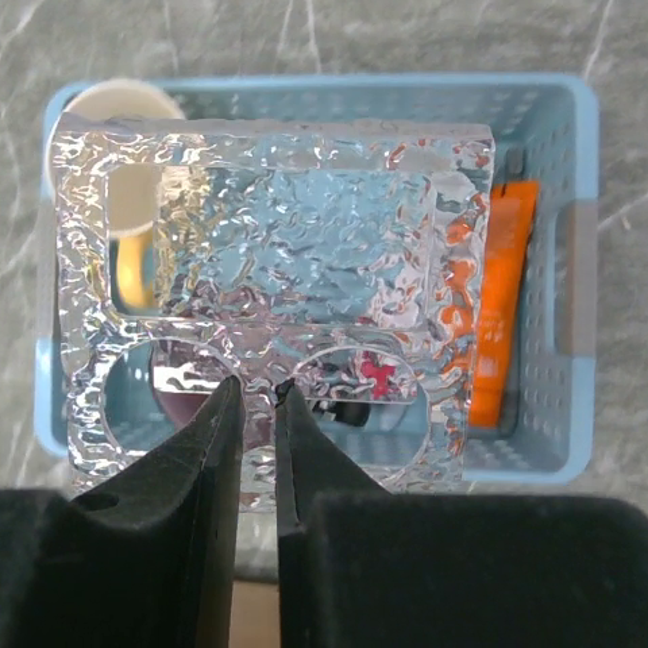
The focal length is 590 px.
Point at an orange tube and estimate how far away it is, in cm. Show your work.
Pixel: (516, 196)
Endpoints: (476, 425), (516, 183)
Size in the image = √((516 − 476)² + (425 − 183)²) = 245 px
Physical size ≈ 14.9 cm
Depth = focal length × physical size / size in the image = 590 × 14.9 / 245 = 35.9 cm
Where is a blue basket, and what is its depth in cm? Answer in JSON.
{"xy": [535, 108], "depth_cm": 32.5}
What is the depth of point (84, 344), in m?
0.147
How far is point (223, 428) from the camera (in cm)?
11.0
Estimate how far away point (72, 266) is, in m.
0.143
